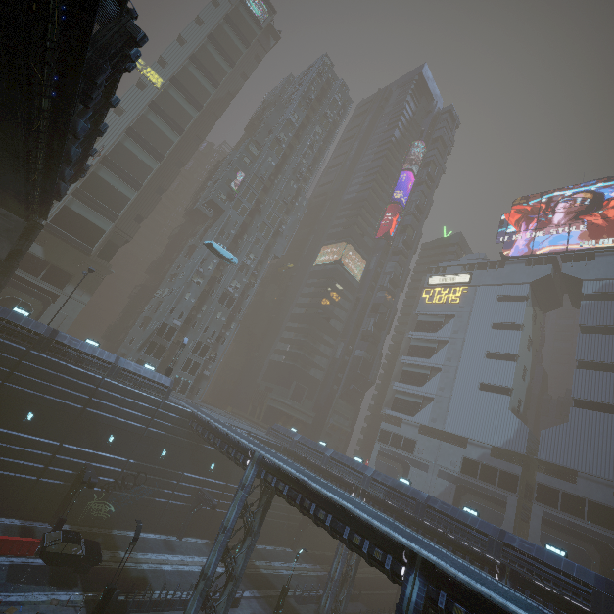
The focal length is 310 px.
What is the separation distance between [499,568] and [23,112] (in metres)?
37.3

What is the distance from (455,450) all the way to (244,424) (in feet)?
115

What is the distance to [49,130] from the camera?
1184 cm

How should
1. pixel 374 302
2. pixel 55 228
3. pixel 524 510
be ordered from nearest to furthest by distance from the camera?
pixel 55 228
pixel 524 510
pixel 374 302

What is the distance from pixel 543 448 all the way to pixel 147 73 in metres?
81.9

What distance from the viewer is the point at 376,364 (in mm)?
70747

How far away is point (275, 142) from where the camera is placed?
2331 inches

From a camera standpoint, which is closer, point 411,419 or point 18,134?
point 18,134

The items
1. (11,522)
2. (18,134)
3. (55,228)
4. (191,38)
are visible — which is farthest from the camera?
(191,38)

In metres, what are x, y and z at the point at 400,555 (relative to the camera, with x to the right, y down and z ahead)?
(4.42, 11.83, 14.87)

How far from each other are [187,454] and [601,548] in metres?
49.3

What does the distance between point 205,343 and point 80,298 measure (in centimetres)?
1790

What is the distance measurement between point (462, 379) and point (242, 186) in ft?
173

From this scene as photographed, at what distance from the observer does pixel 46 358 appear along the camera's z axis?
85.3 ft

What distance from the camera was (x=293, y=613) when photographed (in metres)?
28.7

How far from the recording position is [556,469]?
148 ft

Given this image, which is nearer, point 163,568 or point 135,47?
point 135,47

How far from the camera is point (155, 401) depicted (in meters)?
31.6

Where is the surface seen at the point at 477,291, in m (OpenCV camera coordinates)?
(35.08, -3.20, 64.56)

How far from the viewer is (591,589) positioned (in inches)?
782

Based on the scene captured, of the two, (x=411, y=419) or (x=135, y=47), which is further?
(x=411, y=419)

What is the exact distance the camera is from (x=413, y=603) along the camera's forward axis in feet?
45.1

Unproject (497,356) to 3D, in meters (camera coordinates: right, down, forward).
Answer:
(33.88, 8.88, 55.63)
